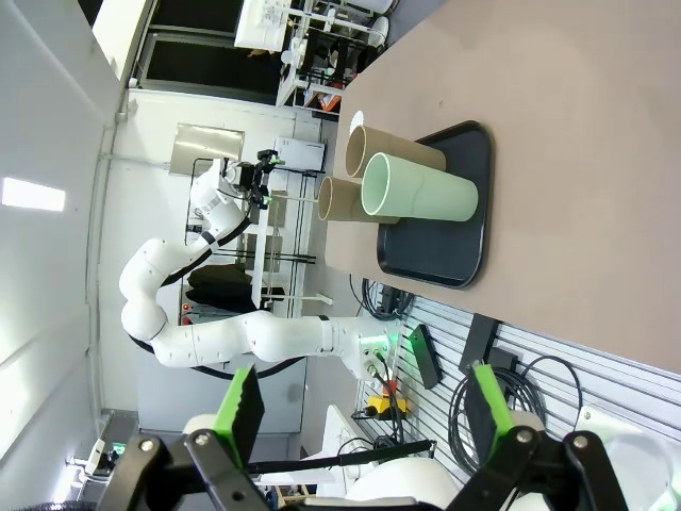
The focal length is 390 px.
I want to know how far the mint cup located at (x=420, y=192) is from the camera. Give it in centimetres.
Somewhere near 49.6cm.
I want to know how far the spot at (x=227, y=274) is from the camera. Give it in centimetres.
Somewhere near 408.5cm.
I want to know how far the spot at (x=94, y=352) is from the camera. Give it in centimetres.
Somewhere near 369.0cm.
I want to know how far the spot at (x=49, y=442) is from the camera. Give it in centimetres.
Somewhere near 242.2cm.
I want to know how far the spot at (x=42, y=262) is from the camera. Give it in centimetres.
Somewhere near 238.0cm.
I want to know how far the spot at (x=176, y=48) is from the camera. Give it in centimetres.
Somewhere near 400.7cm.
